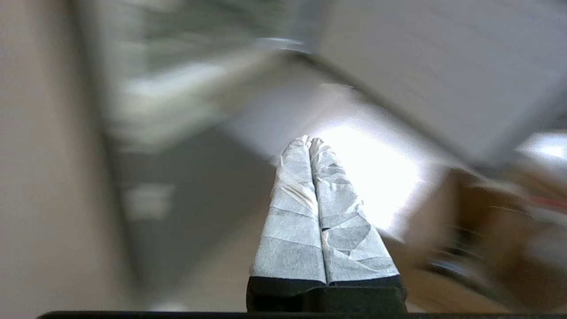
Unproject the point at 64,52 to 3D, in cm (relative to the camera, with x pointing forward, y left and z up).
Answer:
(35.4, 26.4, 13.2)

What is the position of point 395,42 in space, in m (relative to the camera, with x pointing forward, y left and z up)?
(0.710, -0.271, 0.289)

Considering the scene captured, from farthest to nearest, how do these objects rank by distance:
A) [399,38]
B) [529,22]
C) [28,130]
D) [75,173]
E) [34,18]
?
[399,38]
[529,22]
[75,173]
[28,130]
[34,18]

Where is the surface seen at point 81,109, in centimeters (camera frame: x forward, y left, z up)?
(41.5, 28.6, 7.4)

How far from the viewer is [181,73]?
0.549m

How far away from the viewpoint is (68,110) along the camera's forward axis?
0.400 metres

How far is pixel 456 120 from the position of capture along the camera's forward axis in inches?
28.64

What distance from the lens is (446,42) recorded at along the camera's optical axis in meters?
0.657

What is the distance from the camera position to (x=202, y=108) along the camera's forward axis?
1.981 ft

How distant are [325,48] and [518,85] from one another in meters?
0.459

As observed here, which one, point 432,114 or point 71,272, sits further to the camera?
point 432,114

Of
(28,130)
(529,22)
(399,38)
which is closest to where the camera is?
(28,130)

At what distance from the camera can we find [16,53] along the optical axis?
315 millimetres

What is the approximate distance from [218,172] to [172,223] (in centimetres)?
14.9

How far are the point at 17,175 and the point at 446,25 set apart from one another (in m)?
0.822

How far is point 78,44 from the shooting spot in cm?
36.2

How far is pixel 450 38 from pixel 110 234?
841 millimetres

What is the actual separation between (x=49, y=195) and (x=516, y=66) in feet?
2.977

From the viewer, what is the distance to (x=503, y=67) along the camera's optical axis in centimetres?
62.9

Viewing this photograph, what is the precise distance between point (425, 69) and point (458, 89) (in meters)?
0.091

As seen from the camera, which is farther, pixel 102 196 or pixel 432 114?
pixel 432 114

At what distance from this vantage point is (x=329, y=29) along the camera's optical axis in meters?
0.784

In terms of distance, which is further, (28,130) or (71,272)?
(71,272)
